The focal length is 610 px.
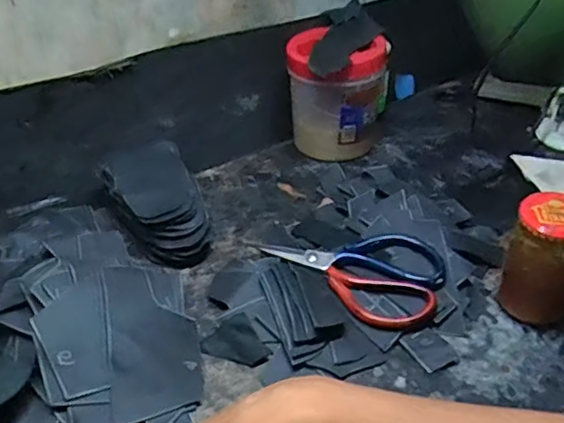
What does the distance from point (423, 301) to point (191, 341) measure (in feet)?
0.694

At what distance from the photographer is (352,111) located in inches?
29.19

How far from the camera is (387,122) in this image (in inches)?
34.35

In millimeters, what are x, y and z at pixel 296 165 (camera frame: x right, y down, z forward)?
(19, -59, 782)

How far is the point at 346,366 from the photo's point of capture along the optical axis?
51.2 centimetres

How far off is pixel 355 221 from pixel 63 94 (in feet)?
1.129

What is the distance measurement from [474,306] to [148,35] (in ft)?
1.519

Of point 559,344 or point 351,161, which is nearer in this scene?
point 559,344

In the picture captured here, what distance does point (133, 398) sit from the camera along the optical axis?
469 mm

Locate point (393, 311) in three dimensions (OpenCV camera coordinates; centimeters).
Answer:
(10.2, 9.1, 55.0)

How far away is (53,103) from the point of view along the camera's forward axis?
65.6 centimetres

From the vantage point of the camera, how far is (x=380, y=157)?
0.795 m

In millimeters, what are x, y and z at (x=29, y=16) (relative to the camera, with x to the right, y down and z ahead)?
(-258, -199, 619)

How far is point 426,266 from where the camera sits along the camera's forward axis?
586 mm

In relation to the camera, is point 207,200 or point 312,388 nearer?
point 312,388

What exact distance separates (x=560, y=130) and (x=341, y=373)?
0.522 metres

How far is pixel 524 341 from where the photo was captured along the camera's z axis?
537 mm

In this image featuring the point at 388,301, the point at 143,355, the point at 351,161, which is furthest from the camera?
the point at 351,161

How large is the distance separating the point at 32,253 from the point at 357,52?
43.0 cm

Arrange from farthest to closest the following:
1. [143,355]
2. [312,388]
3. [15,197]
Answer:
[15,197]
[143,355]
[312,388]

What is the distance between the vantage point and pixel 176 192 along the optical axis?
2.074ft

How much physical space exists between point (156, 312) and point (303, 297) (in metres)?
0.128
